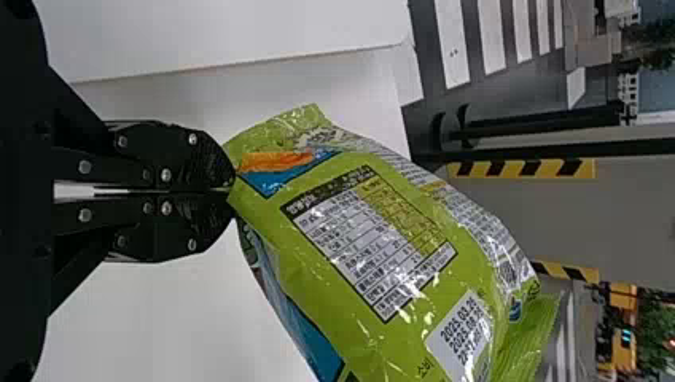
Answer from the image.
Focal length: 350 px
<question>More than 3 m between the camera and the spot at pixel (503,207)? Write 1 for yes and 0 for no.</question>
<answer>0</answer>
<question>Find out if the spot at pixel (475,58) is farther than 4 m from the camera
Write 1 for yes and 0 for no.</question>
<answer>0</answer>
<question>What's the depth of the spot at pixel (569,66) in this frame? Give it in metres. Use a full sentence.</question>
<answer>The depth of the spot at pixel (569,66) is 5.25 m.</answer>
